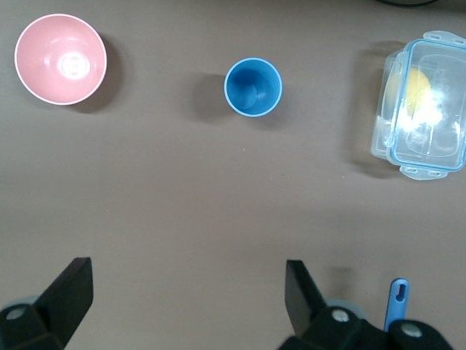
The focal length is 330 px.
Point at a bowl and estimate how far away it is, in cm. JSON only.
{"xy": [59, 49], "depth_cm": 53.3}
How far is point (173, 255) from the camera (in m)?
0.581
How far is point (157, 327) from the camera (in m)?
0.588
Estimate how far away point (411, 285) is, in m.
0.617
